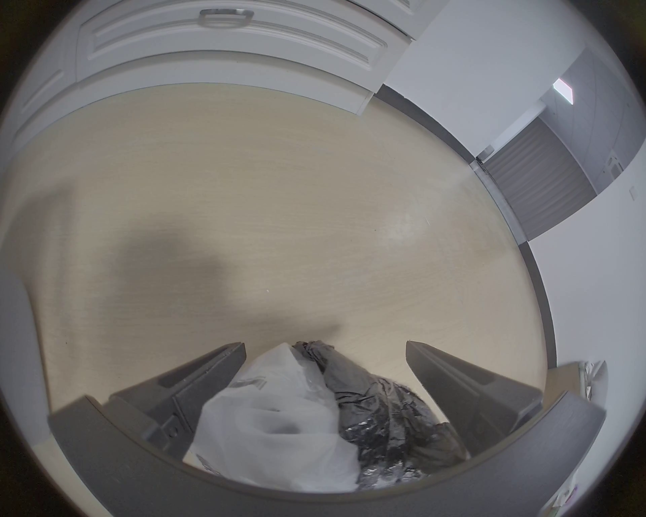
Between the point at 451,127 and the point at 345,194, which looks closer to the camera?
the point at 345,194

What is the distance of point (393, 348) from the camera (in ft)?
0.508

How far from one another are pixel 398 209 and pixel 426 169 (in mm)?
330

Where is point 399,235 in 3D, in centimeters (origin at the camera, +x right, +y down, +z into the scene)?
(10.8, -3.3, 23.3)

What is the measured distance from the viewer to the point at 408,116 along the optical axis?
2.913 feet

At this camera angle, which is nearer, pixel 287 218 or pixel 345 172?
pixel 287 218

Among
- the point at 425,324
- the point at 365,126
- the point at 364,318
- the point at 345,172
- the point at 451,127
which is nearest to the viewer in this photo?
the point at 364,318

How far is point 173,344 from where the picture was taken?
0.289ft

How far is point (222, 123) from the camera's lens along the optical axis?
0.193 metres

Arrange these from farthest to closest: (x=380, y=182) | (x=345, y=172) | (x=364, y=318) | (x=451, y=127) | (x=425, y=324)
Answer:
(x=451, y=127), (x=380, y=182), (x=345, y=172), (x=425, y=324), (x=364, y=318)

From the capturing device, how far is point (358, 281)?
6.70 inches

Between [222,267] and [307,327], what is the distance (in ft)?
0.268

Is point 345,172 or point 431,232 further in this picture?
point 431,232

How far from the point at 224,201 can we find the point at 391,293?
194 millimetres

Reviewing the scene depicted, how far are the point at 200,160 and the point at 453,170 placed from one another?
97.7cm

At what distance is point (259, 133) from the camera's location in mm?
211

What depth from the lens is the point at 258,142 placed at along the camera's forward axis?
0.202m

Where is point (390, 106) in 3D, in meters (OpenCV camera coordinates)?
(0.394, -0.896, 0.788)

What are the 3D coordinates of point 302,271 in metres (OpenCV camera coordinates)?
(-0.018, 0.011, 0.151)

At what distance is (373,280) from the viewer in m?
0.179

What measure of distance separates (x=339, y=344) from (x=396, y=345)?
66 millimetres

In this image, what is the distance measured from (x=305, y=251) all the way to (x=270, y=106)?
0.315m

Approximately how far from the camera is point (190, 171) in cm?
14.4
